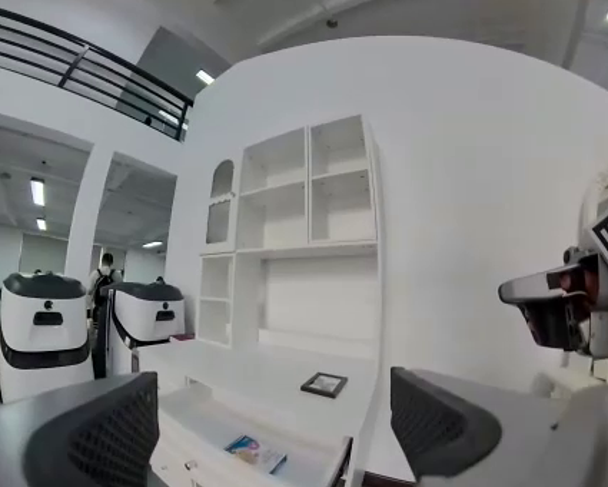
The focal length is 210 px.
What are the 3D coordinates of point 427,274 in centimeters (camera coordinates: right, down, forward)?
(56.5, 12.9, 92.9)

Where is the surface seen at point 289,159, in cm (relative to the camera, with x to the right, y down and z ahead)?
(-8.2, -52.8, 132.7)

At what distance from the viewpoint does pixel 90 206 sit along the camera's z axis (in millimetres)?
1377

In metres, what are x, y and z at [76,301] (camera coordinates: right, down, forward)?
(-1.281, 0.296, 0.801)

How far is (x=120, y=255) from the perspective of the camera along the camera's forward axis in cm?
474.0

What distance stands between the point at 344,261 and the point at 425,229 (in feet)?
1.389

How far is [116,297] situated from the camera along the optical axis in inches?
45.56

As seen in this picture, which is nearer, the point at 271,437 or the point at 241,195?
the point at 271,437

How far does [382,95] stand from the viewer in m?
1.212

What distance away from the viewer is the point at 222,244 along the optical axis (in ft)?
3.641

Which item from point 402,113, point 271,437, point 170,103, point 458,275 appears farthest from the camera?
point 170,103

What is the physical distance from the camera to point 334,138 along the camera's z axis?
1.122 meters

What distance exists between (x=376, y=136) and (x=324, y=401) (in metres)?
1.295

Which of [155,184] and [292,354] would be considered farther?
[155,184]

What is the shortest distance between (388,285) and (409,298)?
0.116 m

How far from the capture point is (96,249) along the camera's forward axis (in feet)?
13.649

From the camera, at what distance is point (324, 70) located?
147.6cm

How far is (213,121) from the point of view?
2.050m

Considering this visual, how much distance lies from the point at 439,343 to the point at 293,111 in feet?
5.639

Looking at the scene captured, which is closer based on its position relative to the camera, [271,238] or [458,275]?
[458,275]

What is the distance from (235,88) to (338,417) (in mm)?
2744

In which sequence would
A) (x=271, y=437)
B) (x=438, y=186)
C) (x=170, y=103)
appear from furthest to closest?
(x=170, y=103)
(x=438, y=186)
(x=271, y=437)

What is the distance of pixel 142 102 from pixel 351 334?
10.686ft
